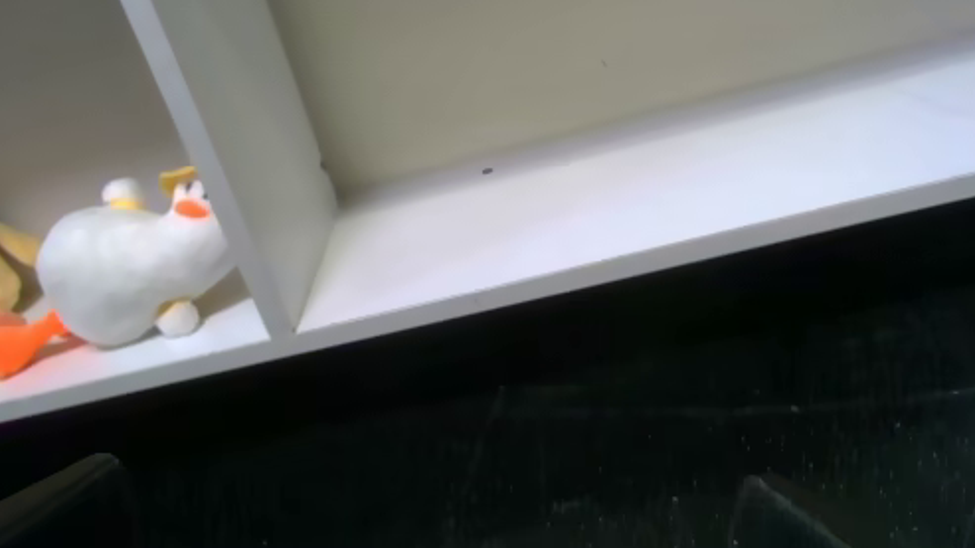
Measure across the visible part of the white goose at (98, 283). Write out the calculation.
Physical size: about 7.4 cm
Edges: (81, 210), (113, 345)
Apparent size = sqrt((113 - 81)^2 + (345 - 210)^2) = 139 px
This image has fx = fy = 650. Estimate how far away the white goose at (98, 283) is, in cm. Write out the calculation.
Depth = focal length * physical size / apparent size = 650 * 7.4 / 139 = 34.6 cm
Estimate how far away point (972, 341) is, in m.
0.320
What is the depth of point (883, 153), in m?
0.327
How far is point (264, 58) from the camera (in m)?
0.383
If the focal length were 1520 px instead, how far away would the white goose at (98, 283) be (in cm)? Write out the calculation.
Depth = focal length * physical size / apparent size = 1520 * 7.4 / 139 = 80.9 cm
